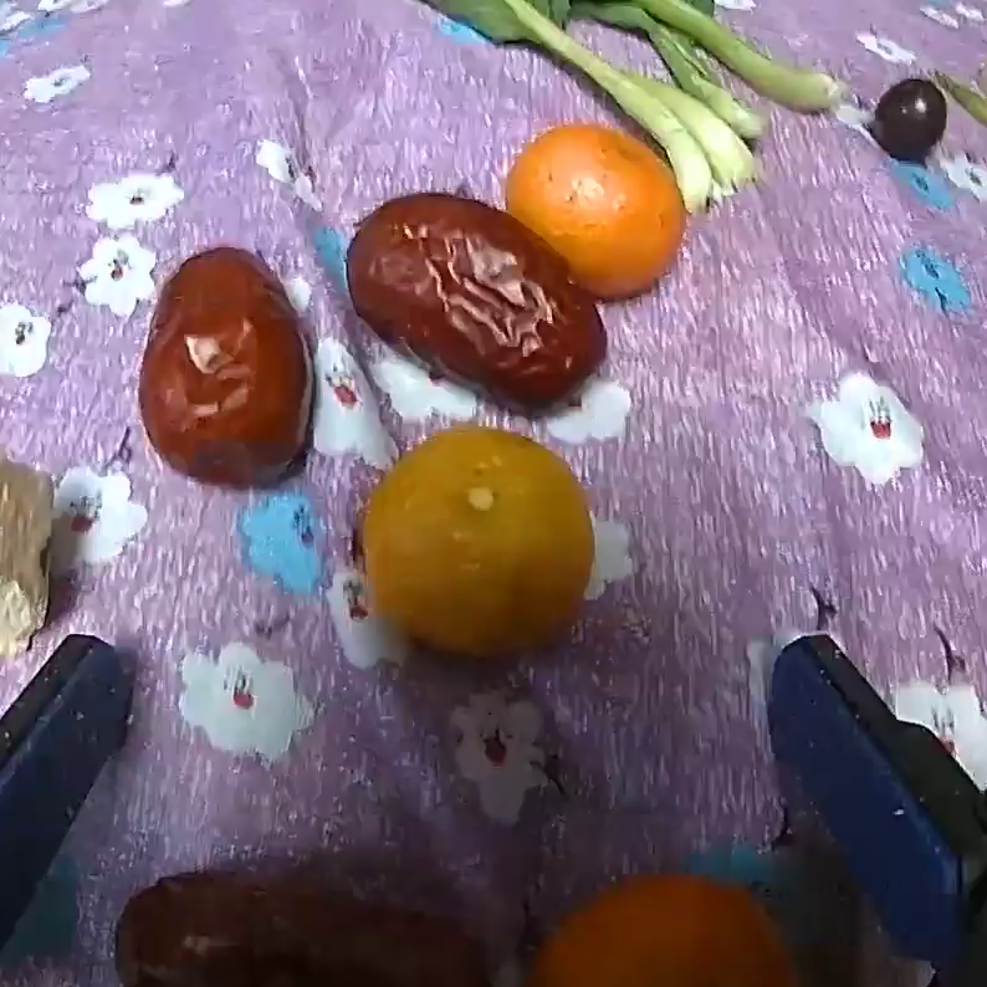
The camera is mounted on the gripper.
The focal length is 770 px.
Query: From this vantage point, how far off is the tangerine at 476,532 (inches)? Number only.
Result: 3.9
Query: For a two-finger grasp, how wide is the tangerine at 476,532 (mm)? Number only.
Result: 32
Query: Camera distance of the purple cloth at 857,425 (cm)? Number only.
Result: 13.8
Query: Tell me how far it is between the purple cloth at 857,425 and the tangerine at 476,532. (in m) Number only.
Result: 0.089
